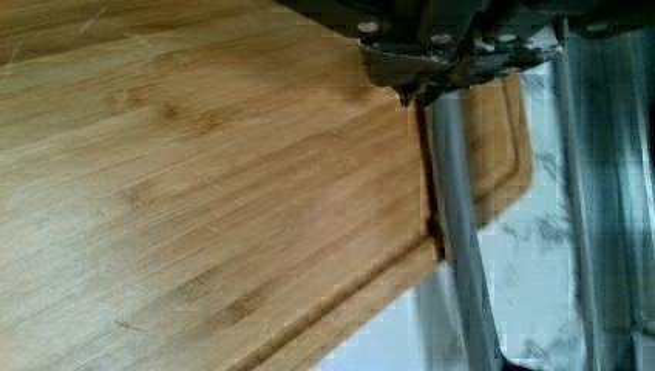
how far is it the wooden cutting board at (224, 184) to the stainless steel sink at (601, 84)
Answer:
Approx. 0.301 m
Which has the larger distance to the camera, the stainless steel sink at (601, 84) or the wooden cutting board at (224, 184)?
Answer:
The stainless steel sink
